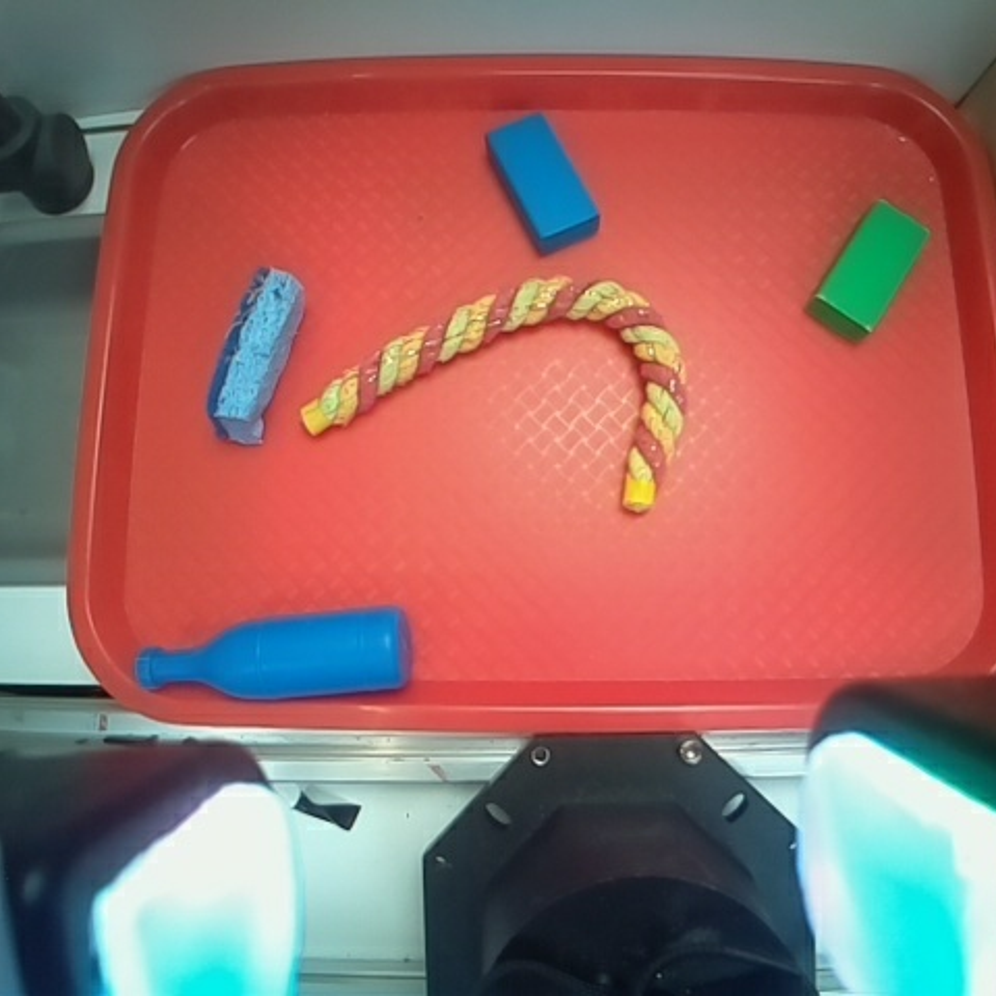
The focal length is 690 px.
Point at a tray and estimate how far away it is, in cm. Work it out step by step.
Pixel: (550, 665)
Edges: (554, 59), (554, 729)
Size in pixels = 729 - 59 = 670 px
True size ~ 29.2 cm
Distance from the camera = focal length * true size / size in pixels = 690 * 29.2 / 670 = 30.1 cm
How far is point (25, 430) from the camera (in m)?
0.294
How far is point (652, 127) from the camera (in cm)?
30.9
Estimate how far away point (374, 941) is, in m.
0.270
